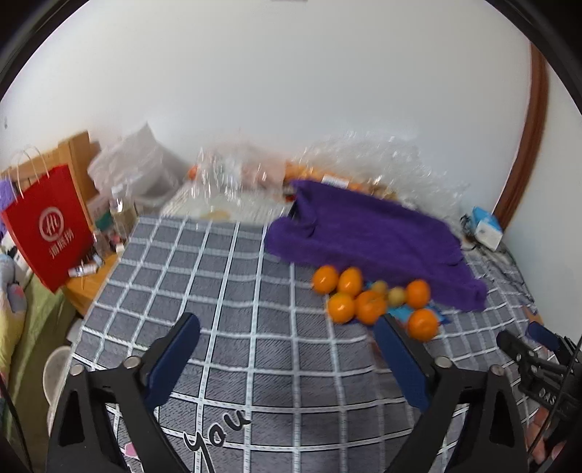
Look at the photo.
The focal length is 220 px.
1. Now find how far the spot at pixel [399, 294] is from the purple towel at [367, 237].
136 millimetres
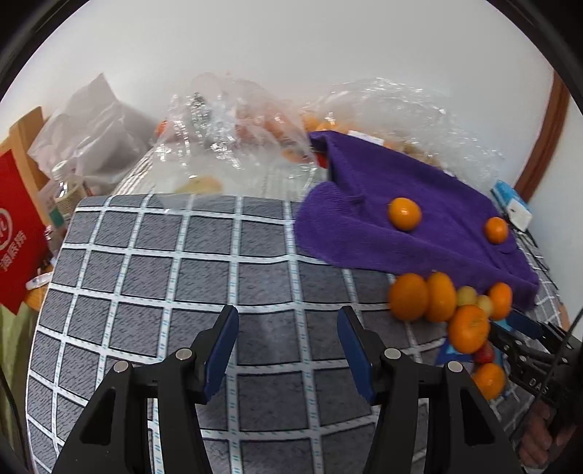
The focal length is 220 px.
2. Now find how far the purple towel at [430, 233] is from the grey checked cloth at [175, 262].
254 millimetres
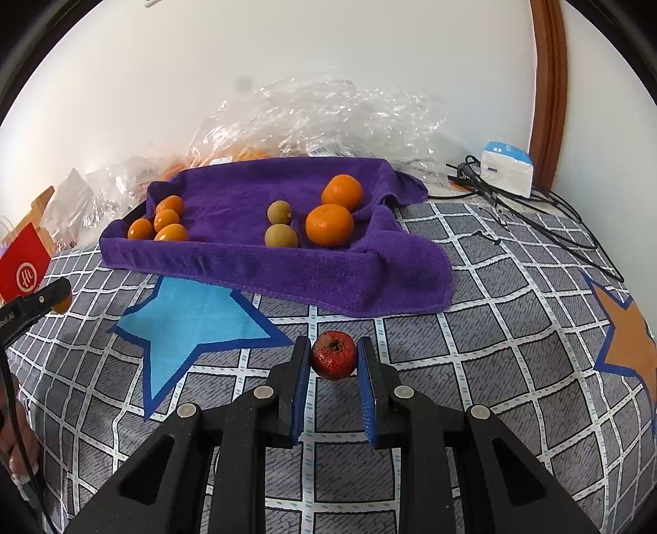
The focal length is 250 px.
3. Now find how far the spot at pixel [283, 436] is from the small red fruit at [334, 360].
47 millimetres
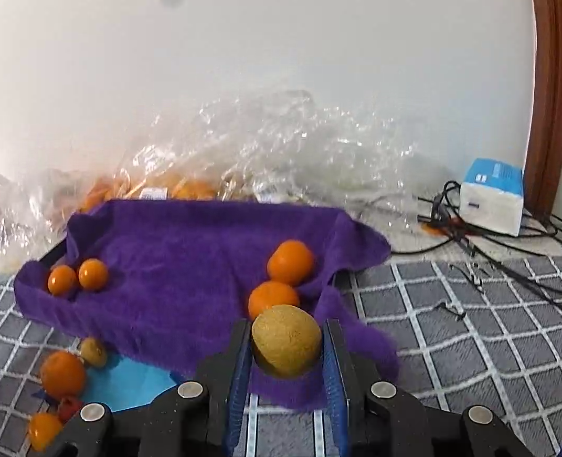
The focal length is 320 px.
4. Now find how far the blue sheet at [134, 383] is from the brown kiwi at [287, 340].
176 millimetres
